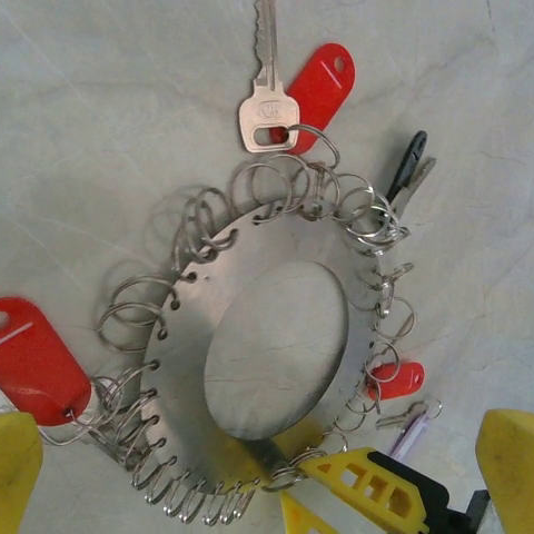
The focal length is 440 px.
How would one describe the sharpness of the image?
Slightly soft and grainy
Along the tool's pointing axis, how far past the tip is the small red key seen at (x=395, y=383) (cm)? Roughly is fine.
Approx. 14 centimeters
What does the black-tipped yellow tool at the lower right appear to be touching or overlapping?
The lower edge of the metal ring
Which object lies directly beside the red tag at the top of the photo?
A silver key
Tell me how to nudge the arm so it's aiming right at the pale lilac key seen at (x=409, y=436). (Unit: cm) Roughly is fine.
11 centimeters right, 16 centimeters down
